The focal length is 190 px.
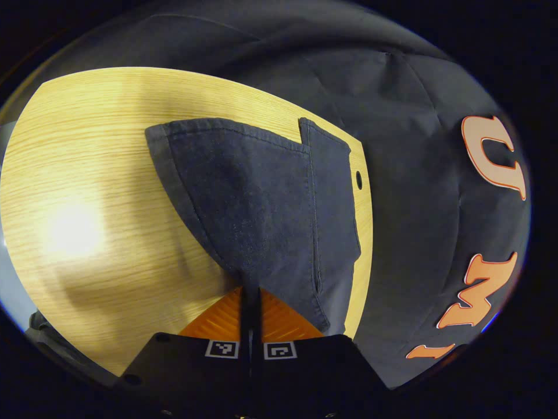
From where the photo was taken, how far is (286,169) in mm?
245

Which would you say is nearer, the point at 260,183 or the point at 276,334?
the point at 276,334

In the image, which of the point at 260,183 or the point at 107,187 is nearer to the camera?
the point at 107,187

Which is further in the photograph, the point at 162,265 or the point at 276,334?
the point at 162,265

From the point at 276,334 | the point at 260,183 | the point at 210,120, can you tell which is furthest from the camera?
the point at 260,183

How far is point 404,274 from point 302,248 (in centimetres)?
64.7

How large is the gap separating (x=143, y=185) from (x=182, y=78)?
144mm

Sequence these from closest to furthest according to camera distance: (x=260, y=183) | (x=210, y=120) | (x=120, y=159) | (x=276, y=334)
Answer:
(x=276, y=334) < (x=120, y=159) < (x=210, y=120) < (x=260, y=183)

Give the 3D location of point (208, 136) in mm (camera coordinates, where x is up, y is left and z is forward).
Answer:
(79, 64, 154)

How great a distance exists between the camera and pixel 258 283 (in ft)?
0.627

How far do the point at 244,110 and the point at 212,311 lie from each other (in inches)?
9.43

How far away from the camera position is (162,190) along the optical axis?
0.129m

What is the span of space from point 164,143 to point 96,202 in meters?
0.079

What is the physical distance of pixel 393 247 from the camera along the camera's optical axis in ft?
2.119

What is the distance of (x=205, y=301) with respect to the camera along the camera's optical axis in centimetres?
14.9

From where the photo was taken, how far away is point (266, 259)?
203 mm

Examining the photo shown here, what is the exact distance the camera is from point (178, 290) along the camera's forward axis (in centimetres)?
13.1

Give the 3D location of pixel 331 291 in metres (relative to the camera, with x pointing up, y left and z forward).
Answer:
(-0.203, -0.123, 0.365)

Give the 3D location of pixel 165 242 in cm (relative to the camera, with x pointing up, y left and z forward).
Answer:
(-3.0, 9.0, 12.8)

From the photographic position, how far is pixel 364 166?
66.0 cm

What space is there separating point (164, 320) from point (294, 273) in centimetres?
17.4

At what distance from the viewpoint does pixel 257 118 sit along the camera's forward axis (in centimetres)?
21.6

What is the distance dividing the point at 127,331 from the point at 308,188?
0.992ft
